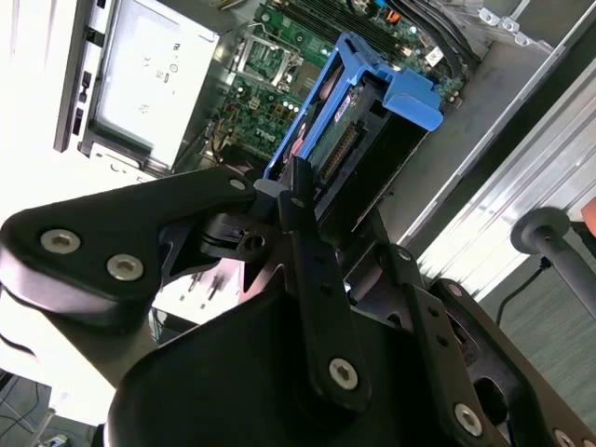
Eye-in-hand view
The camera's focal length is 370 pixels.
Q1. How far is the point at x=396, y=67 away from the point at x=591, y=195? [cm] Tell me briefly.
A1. Looks like 35 cm.

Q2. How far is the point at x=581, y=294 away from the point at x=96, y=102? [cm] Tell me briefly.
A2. Looks like 61 cm.

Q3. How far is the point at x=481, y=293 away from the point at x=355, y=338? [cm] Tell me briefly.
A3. Looks like 63 cm.

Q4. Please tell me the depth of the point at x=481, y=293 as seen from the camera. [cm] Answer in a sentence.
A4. The point at x=481, y=293 sits about 62 cm away.

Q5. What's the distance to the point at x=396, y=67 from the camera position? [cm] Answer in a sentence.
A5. I'd say 42 cm.

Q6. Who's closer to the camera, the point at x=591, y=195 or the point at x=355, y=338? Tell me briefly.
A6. The point at x=355, y=338, by the look of it.

